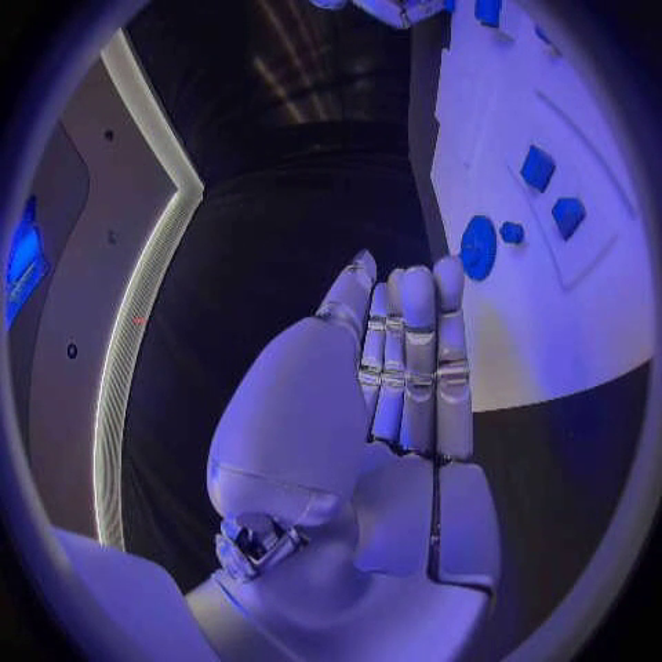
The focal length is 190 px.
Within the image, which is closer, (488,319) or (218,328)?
(488,319)

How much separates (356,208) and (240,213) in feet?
2.42

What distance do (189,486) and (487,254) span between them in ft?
3.43

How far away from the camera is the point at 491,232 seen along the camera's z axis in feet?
0.45

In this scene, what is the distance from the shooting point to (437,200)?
0.29 meters

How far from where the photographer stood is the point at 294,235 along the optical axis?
843 mm

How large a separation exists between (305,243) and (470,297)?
737 millimetres

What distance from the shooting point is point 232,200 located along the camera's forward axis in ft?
3.62

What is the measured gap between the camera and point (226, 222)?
101.8 cm

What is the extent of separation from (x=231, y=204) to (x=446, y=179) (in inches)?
52.70

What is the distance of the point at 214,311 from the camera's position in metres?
0.79

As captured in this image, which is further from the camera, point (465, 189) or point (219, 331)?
point (219, 331)

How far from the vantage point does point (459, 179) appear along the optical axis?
193mm

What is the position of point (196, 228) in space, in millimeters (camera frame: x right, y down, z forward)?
(-1022, -612, 1104)

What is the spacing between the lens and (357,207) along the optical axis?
828mm

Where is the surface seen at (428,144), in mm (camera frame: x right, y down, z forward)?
(209, -326, 299)

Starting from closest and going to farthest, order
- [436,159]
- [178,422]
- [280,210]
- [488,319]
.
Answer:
[488,319]
[436,159]
[178,422]
[280,210]

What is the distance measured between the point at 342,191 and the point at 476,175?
859 millimetres

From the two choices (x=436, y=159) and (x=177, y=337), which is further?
(x=177, y=337)

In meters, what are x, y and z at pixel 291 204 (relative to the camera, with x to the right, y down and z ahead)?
(-0.227, -0.555, 0.932)

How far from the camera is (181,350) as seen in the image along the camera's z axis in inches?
30.01

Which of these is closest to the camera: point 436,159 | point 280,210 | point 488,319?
point 488,319

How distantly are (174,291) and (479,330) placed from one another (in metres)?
1.41
